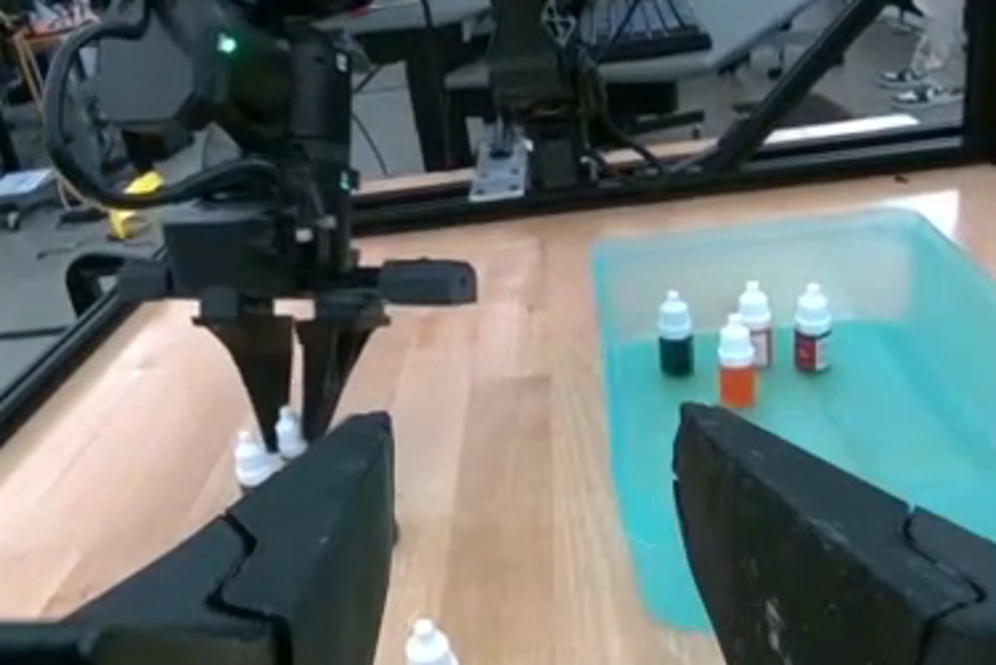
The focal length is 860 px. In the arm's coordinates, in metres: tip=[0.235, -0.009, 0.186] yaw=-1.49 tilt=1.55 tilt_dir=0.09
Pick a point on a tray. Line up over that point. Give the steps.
Tray: at (915, 430)
Spot straight below the gripper: below the image
Offset right in the image ≈ 0.189 m
Offset up in the image ≈ 0.260 m
Image right, in the arm's axes = (cos(yaw), sin(yaw)) = (cos(-1.49), sin(-1.49)) = (0.081, -0.997)
Image up, in the arm's axes = (-sin(yaw), cos(yaw)) = (0.997, 0.081)
Move = offset right × image right + offset up × image up = 0.189 × (0.081, -0.997) + 0.260 × (0.997, 0.081) = (0.275, -0.167) m
Target = tip + move = (0.235, -0.009) + (0.275, -0.167) = (0.510, -0.176) m
Length of the move = √(0.275² + (-0.167)²) = 0.322 m
Already lined up (within 0.02 m)? 0.322 ≥ 0.02, so no
